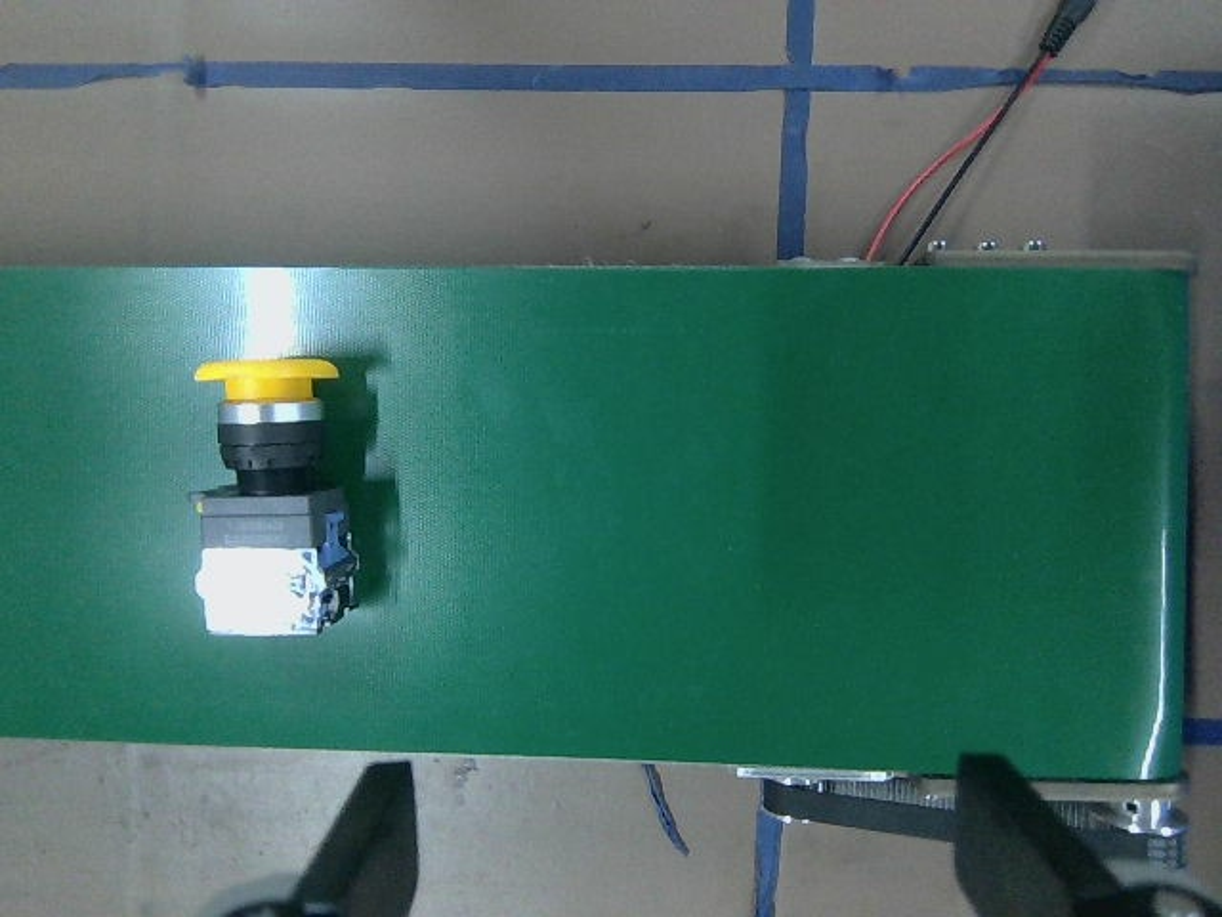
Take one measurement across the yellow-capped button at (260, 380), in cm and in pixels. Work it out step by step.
Actual size ≈ 3.3 cm
Edge pixels: (195, 380), (314, 380)
Size in pixels = 314 - 195 = 119 px
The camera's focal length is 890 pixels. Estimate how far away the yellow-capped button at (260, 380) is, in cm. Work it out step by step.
Depth = focal length × actual size / size in pixels = 890 × 3.3 / 119 = 24.7 cm
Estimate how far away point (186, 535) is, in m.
0.28
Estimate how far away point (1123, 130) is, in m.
0.33
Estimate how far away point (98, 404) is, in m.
0.28
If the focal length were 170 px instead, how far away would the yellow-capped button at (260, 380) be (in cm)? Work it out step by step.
Depth = focal length × actual size / size in pixels = 170 × 3.3 / 119 = 4.7 cm
